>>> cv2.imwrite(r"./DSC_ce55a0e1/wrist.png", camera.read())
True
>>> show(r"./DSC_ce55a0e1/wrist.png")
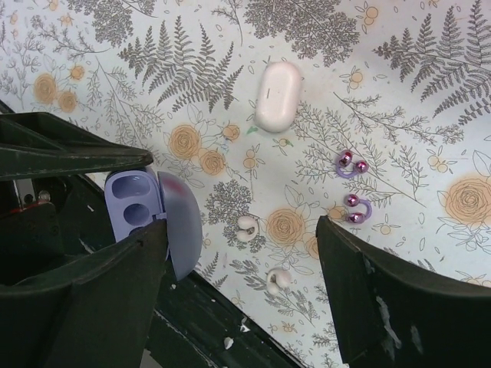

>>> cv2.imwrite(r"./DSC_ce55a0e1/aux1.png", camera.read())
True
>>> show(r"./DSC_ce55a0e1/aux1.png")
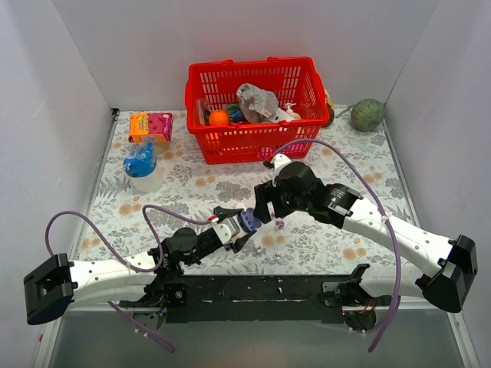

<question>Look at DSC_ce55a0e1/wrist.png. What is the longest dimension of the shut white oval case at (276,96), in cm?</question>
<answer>6.8 cm</answer>
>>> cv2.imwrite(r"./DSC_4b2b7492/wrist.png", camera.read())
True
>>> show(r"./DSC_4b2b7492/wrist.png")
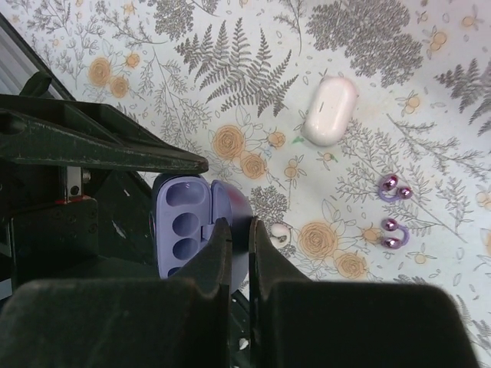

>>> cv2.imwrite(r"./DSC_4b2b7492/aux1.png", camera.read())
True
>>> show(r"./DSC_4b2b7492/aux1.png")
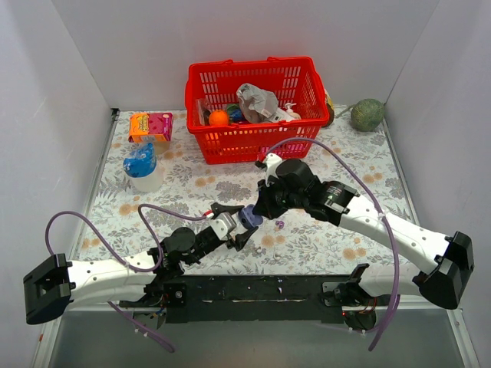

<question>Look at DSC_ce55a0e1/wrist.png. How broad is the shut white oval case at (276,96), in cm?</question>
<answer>4.0 cm</answer>
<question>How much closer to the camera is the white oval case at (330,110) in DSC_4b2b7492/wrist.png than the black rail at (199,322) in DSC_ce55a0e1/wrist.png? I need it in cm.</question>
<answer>7.1 cm</answer>
